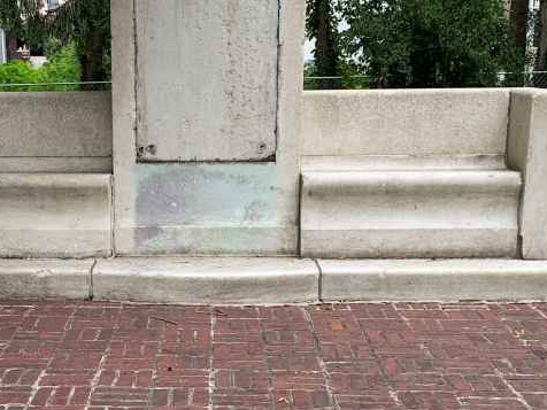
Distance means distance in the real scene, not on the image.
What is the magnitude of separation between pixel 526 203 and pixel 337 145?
4.34 ft

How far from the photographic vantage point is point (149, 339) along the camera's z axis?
5.20 meters

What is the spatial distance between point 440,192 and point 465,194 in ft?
0.56

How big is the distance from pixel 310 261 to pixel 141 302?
1.17m

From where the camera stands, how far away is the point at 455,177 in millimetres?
6266

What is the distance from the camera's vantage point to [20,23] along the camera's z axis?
16.3 m

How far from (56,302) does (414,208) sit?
245 centimetres

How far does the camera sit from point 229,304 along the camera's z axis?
591cm

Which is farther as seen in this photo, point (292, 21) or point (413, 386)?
point (292, 21)

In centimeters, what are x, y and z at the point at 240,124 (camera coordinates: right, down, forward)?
(-23, -54, 629)

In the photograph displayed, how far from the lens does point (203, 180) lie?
248 inches

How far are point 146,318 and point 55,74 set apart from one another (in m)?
21.4

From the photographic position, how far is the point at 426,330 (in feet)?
18.1

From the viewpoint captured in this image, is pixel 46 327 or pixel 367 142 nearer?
pixel 46 327

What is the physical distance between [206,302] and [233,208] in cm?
75

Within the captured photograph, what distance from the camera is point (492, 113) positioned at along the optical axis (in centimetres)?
664

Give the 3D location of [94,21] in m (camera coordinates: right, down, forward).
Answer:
(-3.06, -3.15, 15.69)

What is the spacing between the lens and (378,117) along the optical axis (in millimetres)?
6626

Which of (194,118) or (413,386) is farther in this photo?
(194,118)

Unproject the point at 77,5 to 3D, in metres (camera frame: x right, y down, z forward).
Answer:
(-3.27, -3.34, 15.29)

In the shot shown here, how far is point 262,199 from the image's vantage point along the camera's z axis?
6323mm
